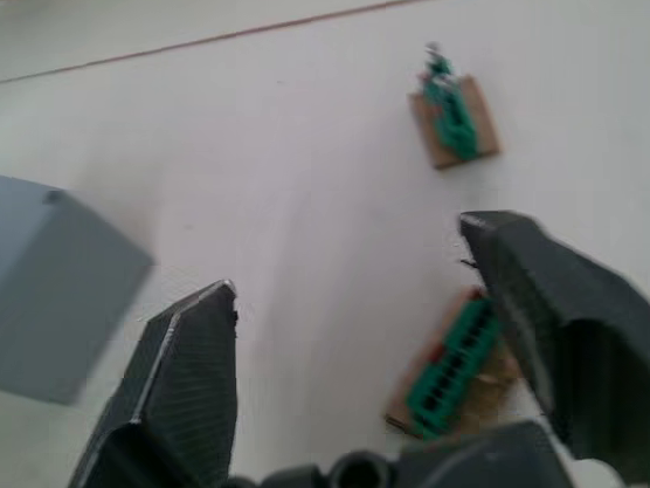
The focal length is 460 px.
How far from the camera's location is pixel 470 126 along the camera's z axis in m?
0.170

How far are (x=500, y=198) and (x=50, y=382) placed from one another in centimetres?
17.9

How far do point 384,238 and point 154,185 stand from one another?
10.9 centimetres

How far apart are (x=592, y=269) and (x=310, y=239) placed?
11.6 cm

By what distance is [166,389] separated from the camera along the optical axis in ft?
0.225

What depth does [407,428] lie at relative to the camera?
13.0cm

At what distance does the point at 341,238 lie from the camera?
174mm

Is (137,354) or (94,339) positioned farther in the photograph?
(94,339)

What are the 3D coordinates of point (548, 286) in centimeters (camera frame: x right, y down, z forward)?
(3.3, 0.6, 6.8)

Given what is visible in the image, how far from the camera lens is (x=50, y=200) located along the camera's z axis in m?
0.161

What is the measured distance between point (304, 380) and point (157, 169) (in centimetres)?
12.6

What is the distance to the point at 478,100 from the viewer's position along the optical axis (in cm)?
18.4

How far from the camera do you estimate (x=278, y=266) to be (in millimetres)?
172

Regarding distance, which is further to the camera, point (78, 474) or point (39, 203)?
point (39, 203)

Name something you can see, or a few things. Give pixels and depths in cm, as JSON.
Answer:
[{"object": "small green terminal block", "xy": [457, 364], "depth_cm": 13.1}]

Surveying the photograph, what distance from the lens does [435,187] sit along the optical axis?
6.99 inches

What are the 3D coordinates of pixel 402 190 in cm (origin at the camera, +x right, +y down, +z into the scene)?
(3.0, -2.1, 18.0)
